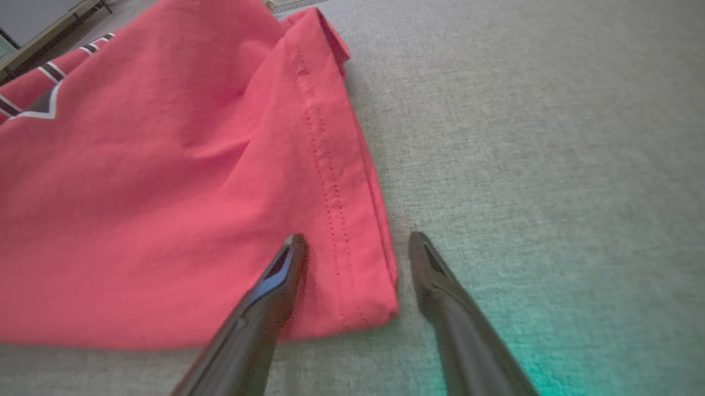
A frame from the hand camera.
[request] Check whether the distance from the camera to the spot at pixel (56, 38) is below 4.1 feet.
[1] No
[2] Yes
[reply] 1
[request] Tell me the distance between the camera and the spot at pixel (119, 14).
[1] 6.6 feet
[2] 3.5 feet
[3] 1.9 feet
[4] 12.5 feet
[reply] 1
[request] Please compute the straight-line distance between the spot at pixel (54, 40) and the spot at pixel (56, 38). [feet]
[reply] 0.1 feet.
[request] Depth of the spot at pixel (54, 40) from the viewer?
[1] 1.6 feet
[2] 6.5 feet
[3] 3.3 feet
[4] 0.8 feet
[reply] 2
